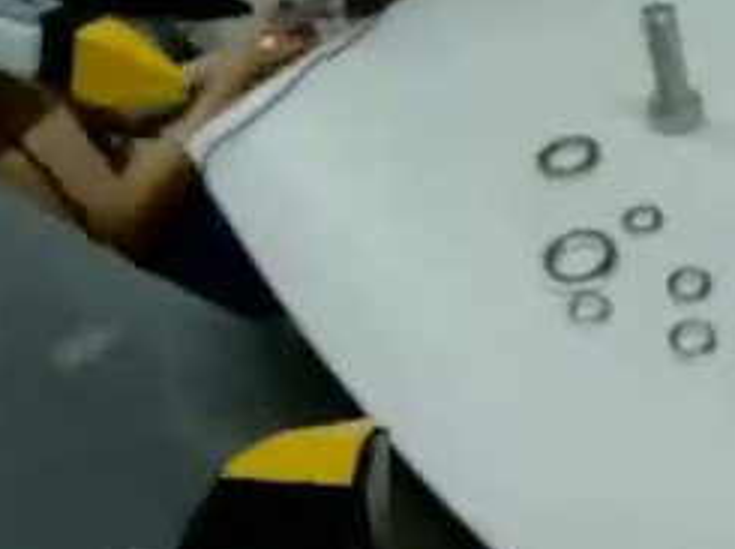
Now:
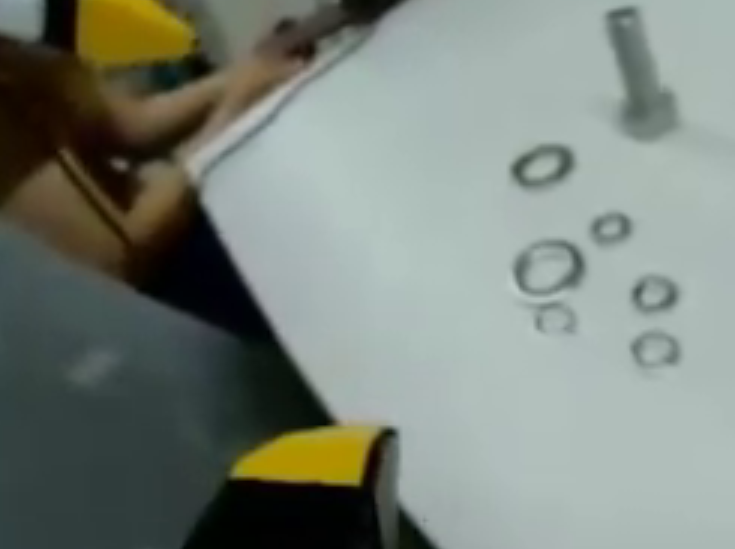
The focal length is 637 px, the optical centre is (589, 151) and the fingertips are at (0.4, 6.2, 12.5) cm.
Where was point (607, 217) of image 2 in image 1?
[639, 209]
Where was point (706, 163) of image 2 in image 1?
[734, 159]
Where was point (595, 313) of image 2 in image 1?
[629, 301]
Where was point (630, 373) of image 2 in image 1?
[666, 361]
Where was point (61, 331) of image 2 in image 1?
[56, 305]
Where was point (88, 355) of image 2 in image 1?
[84, 332]
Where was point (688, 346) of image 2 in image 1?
[722, 337]
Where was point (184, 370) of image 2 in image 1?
[189, 350]
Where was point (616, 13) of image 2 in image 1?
[651, 9]
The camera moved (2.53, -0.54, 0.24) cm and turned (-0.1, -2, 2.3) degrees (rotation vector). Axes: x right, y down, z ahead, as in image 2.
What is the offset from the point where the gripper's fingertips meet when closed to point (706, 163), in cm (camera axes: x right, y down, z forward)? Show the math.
In image 1: (734, 159)
Lens distortion: small
With the camera's turn undone = (734, 159) rotated by (0.1, 2, -2.3) degrees = (758, 152)
Shift in x = 758 - 706 = 52 px
Pixels from centre = 758 - 589 = 169 px
Depth = (focal length × move right - pixels from centre × move ahead) / shift = (637 × 2.53 - 169 × 0.24) / 52 = (1611.61 - 40.56) / 52 = 1571.05 / 52 = 30.2 cm
Right of the camera = (x - centre x) × depth / focal length = (706 - 589) × 30.2 / 637 = 5.5 cm
Down from the camera = (y - centre y) × depth / focal length = (163 - 151) × 30.2 / 637 = 0.6 cm
Offset = (right, down, depth) - fingertips = (5.5, 0.6, 30.2) - (0.4, 6.2, 12.5) = (5.1, -5.6, 17.7) cm
Is that point where the fingertips would close? no
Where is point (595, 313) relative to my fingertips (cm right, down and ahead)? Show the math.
In image 1: (629, 301)
Lens distortion: small
With the camera's turn undone = (629, 301) rotated by (0.1, 2, -2.3) degrees = (657, 298)
Shift in x = 657 - 595 = 62 px
Pixels from centre = 657 - 589 = 68 px
Depth = (focal length × move right - pixels from centre × move ahead) / shift = (637 × 2.53 - 68 × 0.24) / 62 = (1611.61 - 16.32) / 62 = 1595.29 / 62 = 25.7 cm
Right of the camera ≈ 0.3 cm
Down from the camera ≈ 6.7 cm
Offset = (right, down, depth) - fingertips = (0.3, 6.7, 25.7) - (0.4, 6.2, 12.5) = (-0.1, 0.5, 13.2) cm
Is that point where the fingertips would close? no
